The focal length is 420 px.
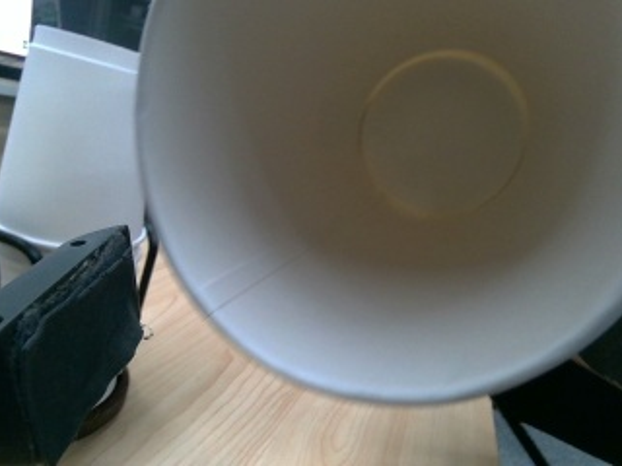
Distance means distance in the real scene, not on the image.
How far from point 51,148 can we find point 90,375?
18.3 centimetres

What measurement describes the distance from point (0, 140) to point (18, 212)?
154.8 centimetres

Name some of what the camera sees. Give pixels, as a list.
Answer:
- cup (434,195)

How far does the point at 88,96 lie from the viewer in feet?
0.699

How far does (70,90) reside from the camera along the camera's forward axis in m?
0.210

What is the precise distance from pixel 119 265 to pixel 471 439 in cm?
38.1

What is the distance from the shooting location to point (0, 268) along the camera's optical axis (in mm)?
219

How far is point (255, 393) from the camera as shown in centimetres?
34.6

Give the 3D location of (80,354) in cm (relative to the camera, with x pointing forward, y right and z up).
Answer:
(7.1, -3.9, -2.1)

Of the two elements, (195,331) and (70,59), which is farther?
(195,331)

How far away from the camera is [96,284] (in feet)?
0.244

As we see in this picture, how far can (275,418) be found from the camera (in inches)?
12.82

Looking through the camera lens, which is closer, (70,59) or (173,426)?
(70,59)

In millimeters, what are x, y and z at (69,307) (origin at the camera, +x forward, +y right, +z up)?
(68, -40, -12)

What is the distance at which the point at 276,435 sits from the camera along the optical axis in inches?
12.16

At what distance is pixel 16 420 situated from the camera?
0.060 meters

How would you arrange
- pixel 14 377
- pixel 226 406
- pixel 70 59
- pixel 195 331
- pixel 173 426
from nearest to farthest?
pixel 14 377, pixel 70 59, pixel 173 426, pixel 226 406, pixel 195 331

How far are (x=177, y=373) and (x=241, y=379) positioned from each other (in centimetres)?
5.3
